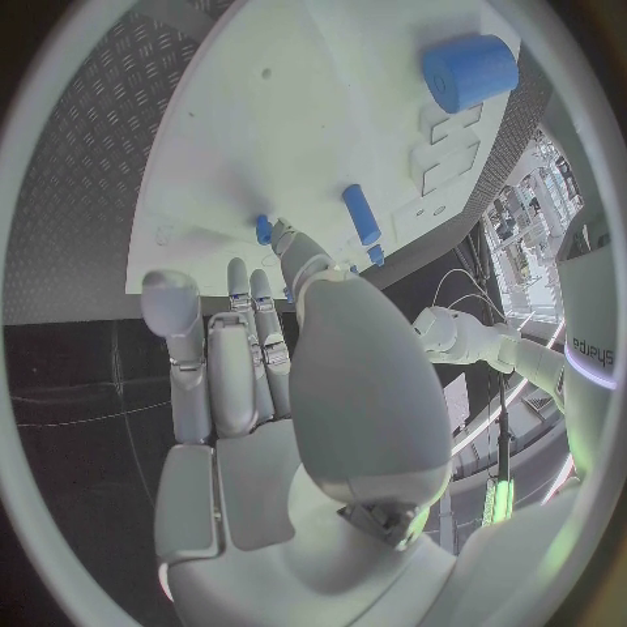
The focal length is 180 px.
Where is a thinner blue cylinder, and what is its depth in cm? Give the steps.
Position in the image: (369, 231)
Endpoints: (350, 187), (373, 242)
Size in the image = √((373 − 350)² + (242 − 187)²) = 60 px
Real size ≈ 4.1 cm
Distance from the camera = focal length × real size ÷ size in the image = 180 × 4.1 ÷ 60 = 12.3 cm
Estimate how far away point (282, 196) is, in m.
0.126
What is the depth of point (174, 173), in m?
0.071
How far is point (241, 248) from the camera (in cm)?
16.2
